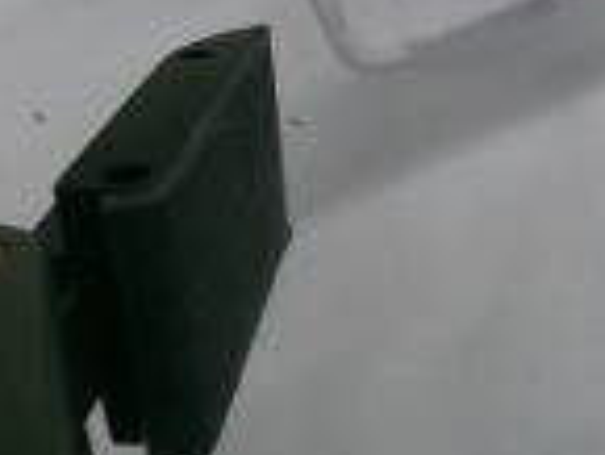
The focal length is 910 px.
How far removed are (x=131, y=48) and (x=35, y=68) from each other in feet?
0.058

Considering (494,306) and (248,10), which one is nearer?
(494,306)

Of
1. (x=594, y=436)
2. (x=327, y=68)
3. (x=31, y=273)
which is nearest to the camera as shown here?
(x=31, y=273)

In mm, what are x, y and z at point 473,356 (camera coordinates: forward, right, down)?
(144, 28, 21)

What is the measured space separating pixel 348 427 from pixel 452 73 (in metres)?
0.068

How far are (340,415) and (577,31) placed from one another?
0.283 ft

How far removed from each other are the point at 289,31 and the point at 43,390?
0.394 feet

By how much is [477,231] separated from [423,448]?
38 mm

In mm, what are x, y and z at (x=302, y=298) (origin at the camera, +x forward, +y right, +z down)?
(152, 1, 12)

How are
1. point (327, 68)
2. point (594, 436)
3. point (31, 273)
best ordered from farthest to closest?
point (327, 68) → point (594, 436) → point (31, 273)

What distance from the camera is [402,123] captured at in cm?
16.4

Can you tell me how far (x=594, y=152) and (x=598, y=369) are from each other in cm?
4.0

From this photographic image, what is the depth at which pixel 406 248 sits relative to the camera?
153 mm

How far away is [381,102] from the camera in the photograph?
0.166 meters

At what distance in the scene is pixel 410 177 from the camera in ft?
0.521

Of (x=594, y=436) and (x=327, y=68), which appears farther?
(x=327, y=68)

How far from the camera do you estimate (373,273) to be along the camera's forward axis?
5.98 inches

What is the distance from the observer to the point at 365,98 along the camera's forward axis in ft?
0.548

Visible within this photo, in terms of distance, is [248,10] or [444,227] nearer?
[444,227]

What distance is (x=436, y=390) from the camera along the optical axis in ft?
0.467

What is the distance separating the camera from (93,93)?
173 millimetres

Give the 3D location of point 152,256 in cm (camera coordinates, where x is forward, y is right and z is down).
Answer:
(8.1, -1.2, 0.2)

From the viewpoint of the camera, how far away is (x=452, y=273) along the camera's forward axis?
0.493 feet
